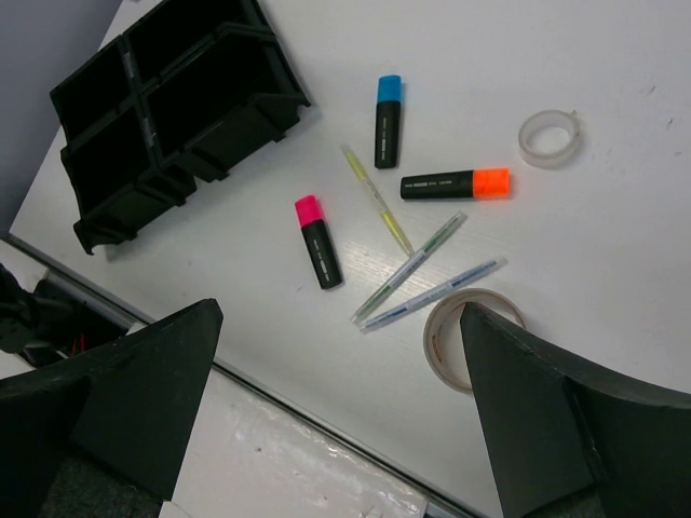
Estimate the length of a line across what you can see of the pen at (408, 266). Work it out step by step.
Actual span ≈ 15.1 cm
Opposite edges: (354, 322), (462, 213)
Span in the image = √((462 - 354)² + (322 - 213)²) = 153 px
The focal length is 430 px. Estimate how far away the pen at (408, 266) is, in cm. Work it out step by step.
Distance from the camera = focal length · actual span / span in the image = 430 · 15.1 / 153 = 42.4 cm
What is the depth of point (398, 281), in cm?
41.9
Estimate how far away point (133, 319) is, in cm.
53.9
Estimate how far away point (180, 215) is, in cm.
55.3
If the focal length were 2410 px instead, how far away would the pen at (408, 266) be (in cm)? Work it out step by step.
Distance from the camera = focal length · actual span / span in the image = 2410 · 15.1 / 153 = 237.8 cm
